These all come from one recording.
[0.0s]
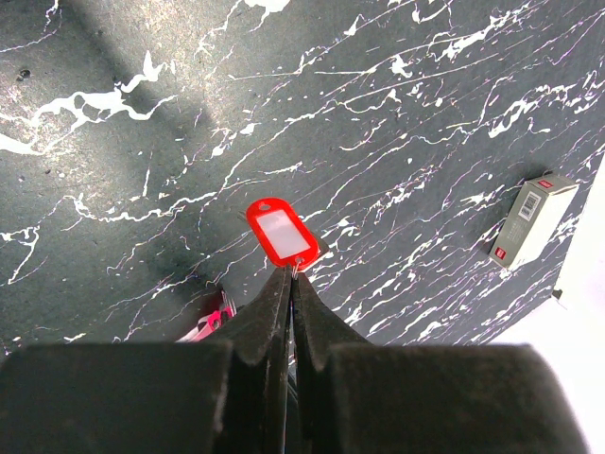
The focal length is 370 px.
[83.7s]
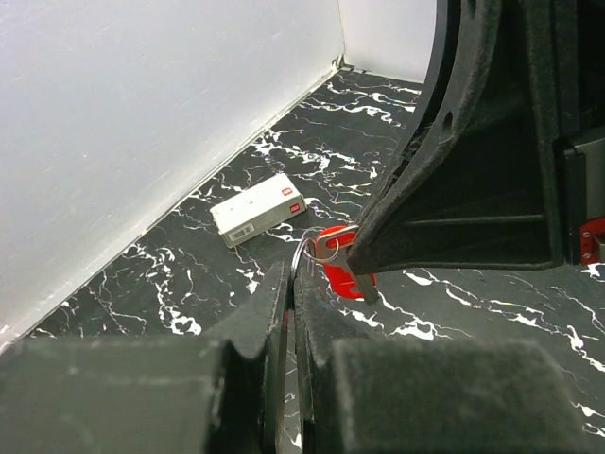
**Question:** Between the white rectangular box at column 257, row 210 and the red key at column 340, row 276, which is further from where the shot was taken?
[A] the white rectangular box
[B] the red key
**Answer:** [A]

